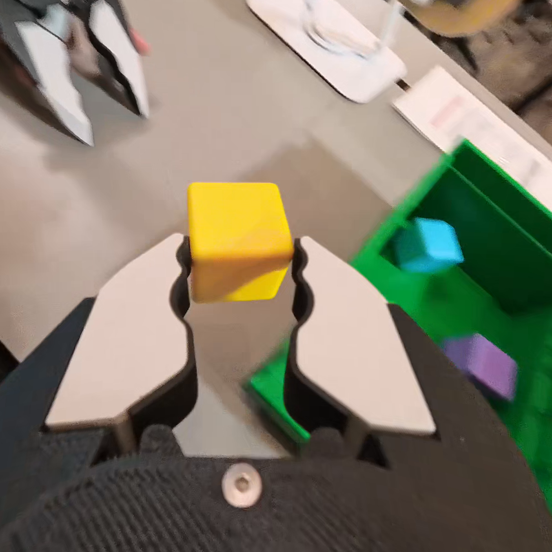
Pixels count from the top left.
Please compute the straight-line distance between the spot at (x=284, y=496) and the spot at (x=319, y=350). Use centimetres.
Approximately 3.4 centimetres.
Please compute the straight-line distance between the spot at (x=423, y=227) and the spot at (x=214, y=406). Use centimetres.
Approximately 26.0 centimetres.
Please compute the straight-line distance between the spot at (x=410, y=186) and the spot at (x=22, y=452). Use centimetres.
Approximately 45.5 centimetres.
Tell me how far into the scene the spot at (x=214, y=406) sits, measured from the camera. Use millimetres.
The camera is 254 millimetres from the spot at (x=214, y=406).
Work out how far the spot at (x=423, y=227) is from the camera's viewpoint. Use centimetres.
Roughly 34.3 centimetres.
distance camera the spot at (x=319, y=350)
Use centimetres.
That's 8.1 centimetres.
